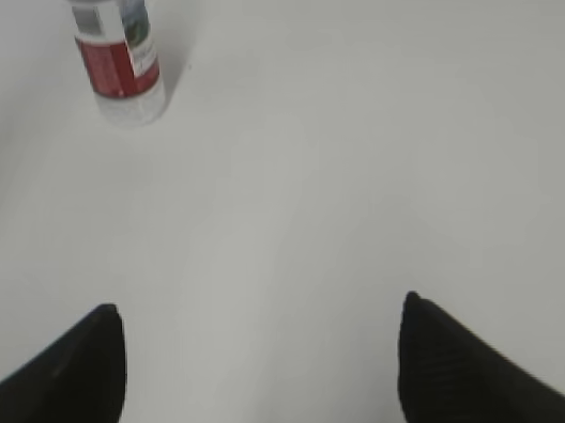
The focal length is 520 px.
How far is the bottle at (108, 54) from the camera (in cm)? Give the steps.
Actual size ≈ 5.9 cm
Edges: (83, 61), (153, 44)
Size in pixels = √((153 - 83)² + (61 - 44)²) = 72 px
Depth = focal length · actual size / size in pixels = 520 · 5.9 / 72 = 42.6 cm
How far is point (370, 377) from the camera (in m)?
0.34
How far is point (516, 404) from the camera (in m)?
0.08
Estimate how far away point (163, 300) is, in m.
0.38
